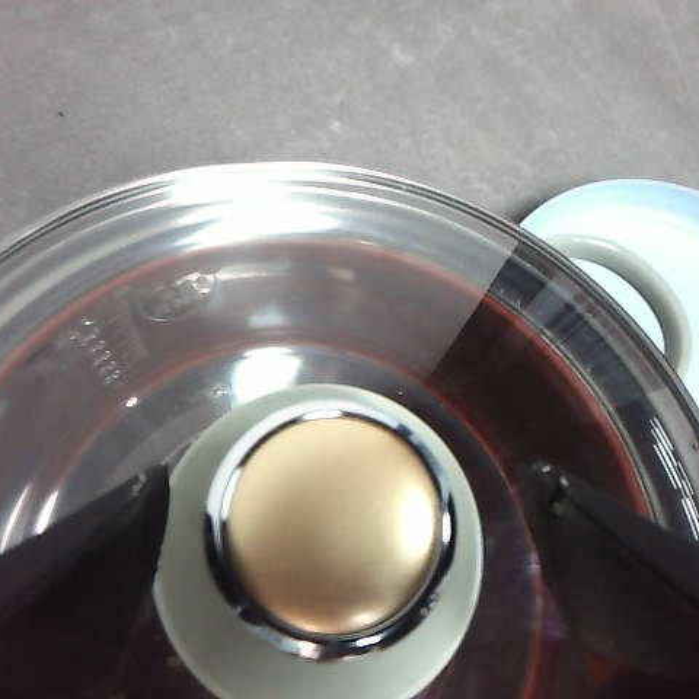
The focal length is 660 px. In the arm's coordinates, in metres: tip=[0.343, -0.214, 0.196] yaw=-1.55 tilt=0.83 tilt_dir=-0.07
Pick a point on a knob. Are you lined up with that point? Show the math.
Knob: at (334, 529)
Going straight down, the gripper lands at: (348, 484)
Error right in the picture ≈ -0.003 m
Error up in the picture ≈ -0.011 m
Picture right, in the arm's axes = (cos(yaw), sin(yaw)) = (cos(-1.55), sin(-1.55)) = (0.021, -1.000)
Picture up, in the arm's axes = (-sin(yaw), cos(yaw)) = (1.000, 0.021)
Move = error right × picture right + error up × picture up = -0.003 × (0.021, -1.000) + (-0.011) × (1.000, 0.021) = (-0.011, 0.003) m
New position = tip + move = (0.343, -0.214) + (-0.011, 0.003) = (0.332, -0.211) m
Length of the move = √((-0.011)² + 0.003²) = 0.011 m
Lined up (within 0.02 m)? 0.011 < 0.02, so yes
